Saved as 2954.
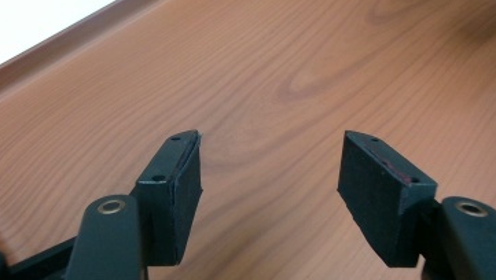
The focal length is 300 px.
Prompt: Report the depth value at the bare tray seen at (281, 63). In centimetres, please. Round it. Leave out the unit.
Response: 20

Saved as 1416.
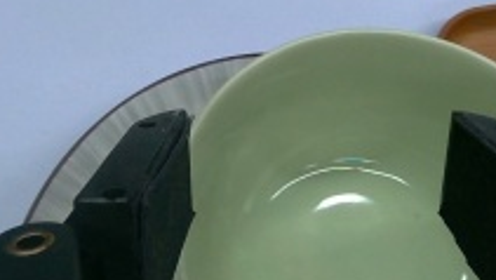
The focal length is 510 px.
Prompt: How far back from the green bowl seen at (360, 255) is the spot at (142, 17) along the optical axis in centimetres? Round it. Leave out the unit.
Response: 5

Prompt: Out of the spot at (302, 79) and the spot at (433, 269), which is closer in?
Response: spot at (302, 79)

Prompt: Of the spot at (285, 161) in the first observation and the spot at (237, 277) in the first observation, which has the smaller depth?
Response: spot at (237, 277) in the first observation

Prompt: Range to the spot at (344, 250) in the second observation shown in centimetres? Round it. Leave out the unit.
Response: 19

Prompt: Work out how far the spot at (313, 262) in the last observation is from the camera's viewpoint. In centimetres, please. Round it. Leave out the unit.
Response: 19

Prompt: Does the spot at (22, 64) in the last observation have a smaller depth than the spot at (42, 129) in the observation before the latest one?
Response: No

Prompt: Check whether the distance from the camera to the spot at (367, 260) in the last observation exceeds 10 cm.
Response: Yes

